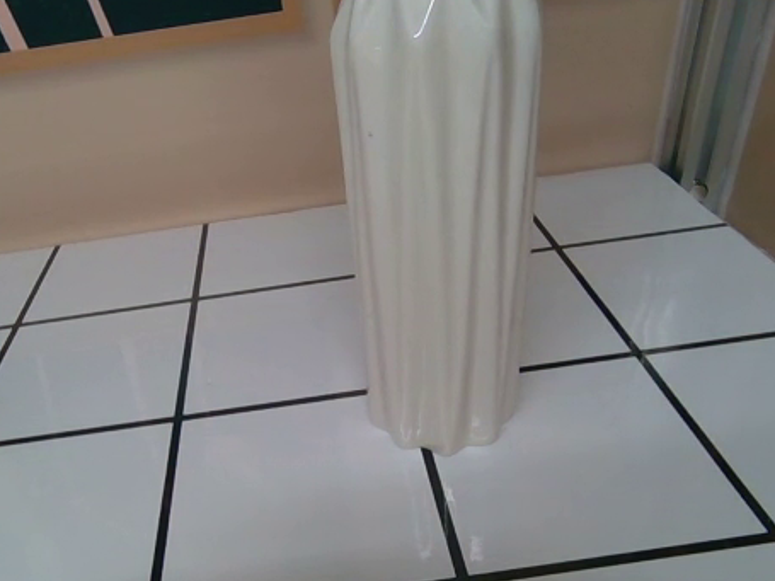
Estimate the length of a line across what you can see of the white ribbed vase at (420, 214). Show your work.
Real size ≈ 5.4 cm
Endpoints: (351, 214), (530, 214)
Size in pixels = 530 - 351 = 179 px
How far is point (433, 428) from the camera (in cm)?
24.9
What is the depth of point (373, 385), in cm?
25.5
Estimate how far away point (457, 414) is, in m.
0.241
